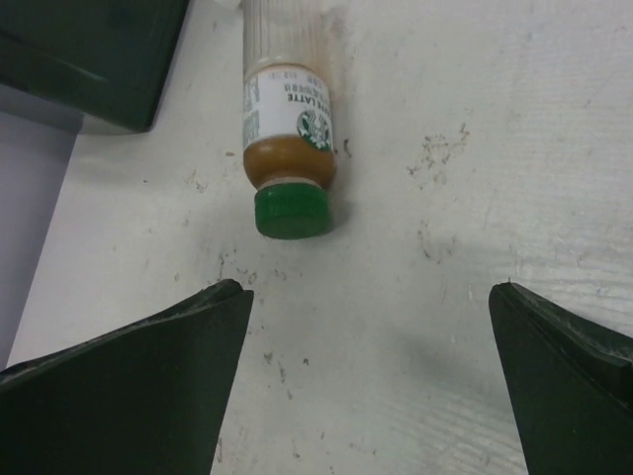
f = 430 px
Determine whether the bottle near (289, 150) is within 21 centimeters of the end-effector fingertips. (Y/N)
Y.
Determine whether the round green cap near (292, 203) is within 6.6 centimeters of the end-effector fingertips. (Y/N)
N.
